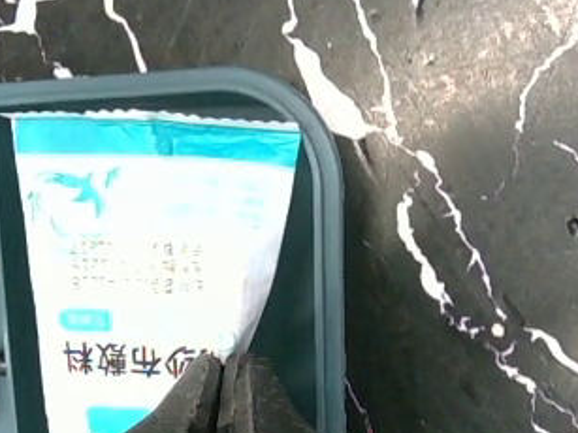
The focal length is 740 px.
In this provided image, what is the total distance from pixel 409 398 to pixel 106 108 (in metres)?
0.09

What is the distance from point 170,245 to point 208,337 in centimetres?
2.1

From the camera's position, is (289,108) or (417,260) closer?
(289,108)

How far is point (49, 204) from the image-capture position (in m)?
0.15

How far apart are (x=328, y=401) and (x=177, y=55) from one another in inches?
3.45

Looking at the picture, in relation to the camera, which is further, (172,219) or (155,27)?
(155,27)

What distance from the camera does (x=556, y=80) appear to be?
0.520 ft

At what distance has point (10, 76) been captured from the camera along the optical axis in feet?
0.62

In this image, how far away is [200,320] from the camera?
0.15m

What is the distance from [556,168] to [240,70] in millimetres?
70

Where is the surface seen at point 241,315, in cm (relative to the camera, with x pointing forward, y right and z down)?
(14.8, -1.0, 2.0)

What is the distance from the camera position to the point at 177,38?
0.18 m

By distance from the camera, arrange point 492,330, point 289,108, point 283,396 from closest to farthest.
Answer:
point 283,396 < point 289,108 < point 492,330

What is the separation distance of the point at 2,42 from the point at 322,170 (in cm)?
9.6

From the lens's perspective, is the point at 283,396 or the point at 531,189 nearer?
the point at 283,396

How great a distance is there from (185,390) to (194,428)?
0.02 metres

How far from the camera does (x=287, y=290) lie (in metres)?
0.17

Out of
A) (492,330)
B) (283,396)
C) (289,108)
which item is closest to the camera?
(283,396)

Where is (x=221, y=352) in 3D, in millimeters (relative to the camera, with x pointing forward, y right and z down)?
(151, -14, 28)

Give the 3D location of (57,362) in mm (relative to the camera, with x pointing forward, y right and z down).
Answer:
(159, -51, 32)

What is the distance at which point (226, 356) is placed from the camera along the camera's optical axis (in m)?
0.15

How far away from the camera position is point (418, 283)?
0.17 meters

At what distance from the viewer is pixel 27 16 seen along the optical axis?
185 millimetres
